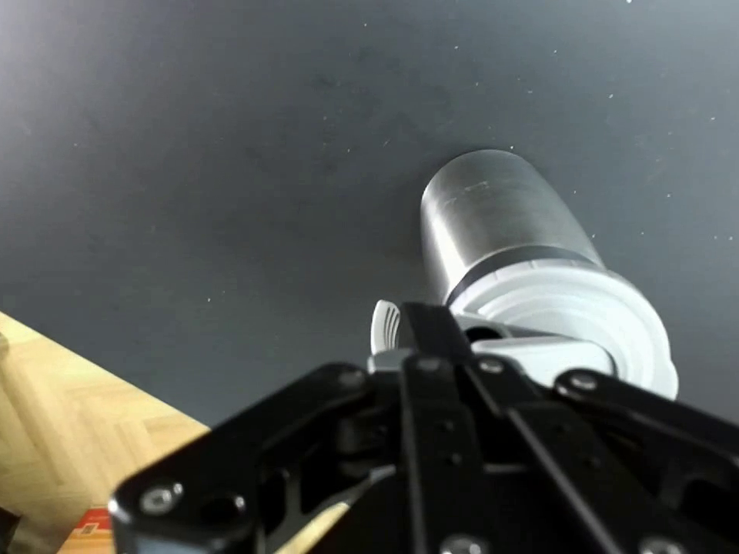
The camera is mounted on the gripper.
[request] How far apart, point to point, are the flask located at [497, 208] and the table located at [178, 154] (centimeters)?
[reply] 27.7
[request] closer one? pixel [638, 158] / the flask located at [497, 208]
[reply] flask located at [497, 208]
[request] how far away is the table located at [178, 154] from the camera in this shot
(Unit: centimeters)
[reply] 44.8
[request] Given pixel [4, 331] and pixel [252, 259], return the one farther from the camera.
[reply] pixel [4, 331]
